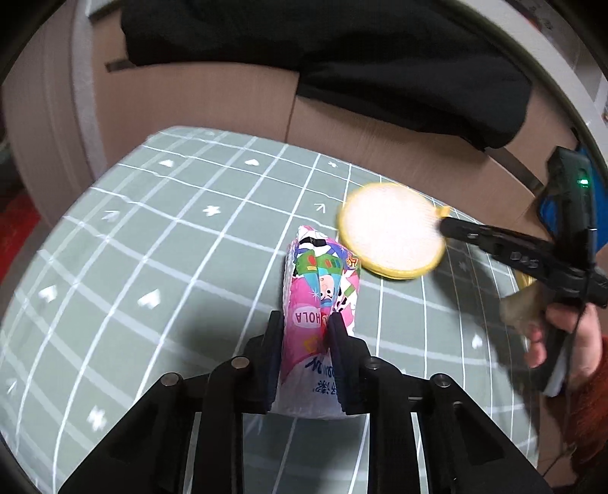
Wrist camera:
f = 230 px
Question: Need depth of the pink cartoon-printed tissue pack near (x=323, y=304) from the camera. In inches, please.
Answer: 4.7

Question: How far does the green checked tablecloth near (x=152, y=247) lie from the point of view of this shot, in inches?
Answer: 6.2

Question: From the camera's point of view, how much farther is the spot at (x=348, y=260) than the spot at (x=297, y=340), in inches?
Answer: 1.7

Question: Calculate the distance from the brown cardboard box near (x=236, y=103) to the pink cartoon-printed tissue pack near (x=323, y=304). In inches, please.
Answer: 13.0

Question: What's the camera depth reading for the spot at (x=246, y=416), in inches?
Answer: 4.3

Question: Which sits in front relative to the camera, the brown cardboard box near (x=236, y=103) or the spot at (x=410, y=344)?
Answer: spot at (x=410, y=344)

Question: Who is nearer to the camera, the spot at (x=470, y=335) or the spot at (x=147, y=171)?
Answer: spot at (x=470, y=335)

